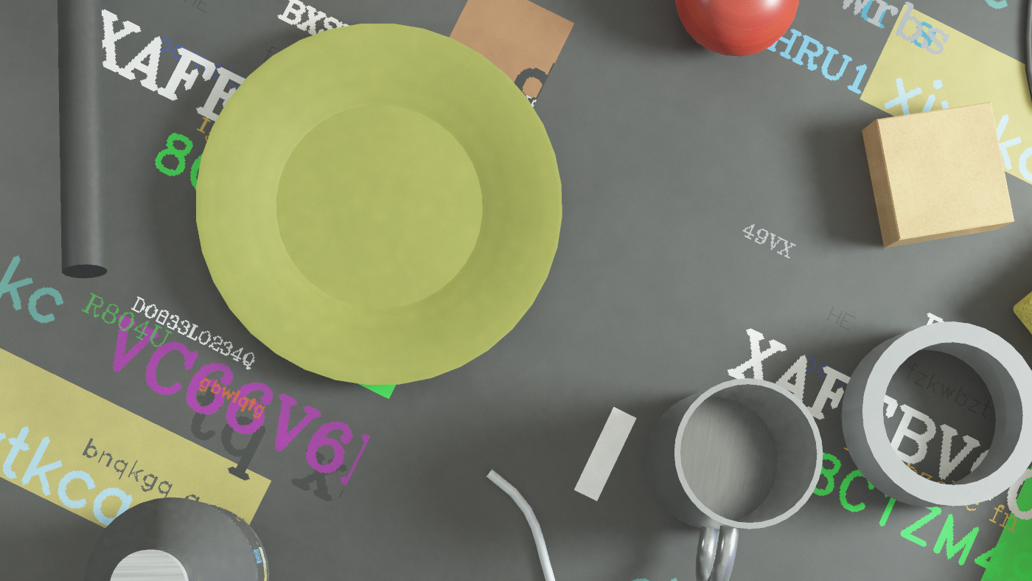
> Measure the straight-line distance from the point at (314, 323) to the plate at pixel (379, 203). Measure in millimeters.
75 millimeters.
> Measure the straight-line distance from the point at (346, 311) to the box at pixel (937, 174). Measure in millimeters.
330 millimeters.
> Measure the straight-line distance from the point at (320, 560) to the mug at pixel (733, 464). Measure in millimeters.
231 millimeters.
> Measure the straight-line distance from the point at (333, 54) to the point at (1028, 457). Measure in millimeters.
432 millimeters.
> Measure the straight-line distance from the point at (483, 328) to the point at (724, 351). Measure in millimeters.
136 millimeters.
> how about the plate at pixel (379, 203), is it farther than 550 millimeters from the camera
Yep.
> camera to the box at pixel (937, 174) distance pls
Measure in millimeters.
1169 millimeters.
